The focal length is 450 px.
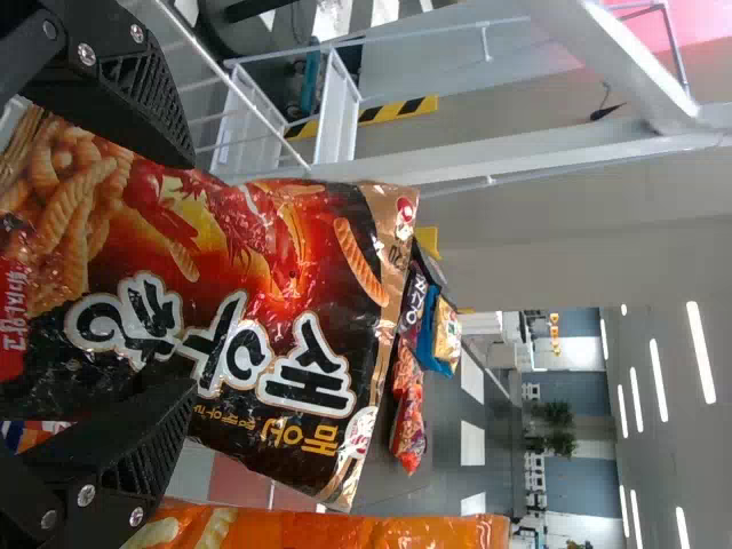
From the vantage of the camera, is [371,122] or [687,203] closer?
[687,203]

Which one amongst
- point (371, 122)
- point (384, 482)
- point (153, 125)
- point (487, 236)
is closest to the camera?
point (153, 125)

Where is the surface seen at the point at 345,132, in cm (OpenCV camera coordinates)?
(-10.0, -55.9, 179.7)

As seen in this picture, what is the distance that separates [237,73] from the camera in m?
1.836

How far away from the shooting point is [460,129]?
5.894 feet

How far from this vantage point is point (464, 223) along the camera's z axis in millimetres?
1552

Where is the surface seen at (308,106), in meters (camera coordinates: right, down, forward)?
(-0.321, -0.847, 2.303)

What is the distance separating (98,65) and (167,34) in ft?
6.012

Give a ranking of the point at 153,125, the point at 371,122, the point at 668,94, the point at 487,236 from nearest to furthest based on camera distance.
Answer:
the point at 153,125
the point at 668,94
the point at 487,236
the point at 371,122

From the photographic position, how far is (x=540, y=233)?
56.79 inches

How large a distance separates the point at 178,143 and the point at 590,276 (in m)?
1.767

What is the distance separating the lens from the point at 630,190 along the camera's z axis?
133.8 centimetres

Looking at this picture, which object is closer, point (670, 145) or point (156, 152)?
point (156, 152)

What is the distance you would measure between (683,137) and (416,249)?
4.149 ft

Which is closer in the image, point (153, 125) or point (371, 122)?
point (153, 125)

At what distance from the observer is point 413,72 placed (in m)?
2.116

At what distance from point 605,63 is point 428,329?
3.880ft

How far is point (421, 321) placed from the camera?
1329mm

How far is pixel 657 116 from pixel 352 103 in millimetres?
1786

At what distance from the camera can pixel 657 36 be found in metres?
1.435

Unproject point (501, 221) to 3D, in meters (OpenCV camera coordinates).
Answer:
(0.433, -0.168, 1.499)

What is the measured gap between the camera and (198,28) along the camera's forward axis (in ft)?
5.737

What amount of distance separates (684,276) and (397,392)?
117.6 centimetres
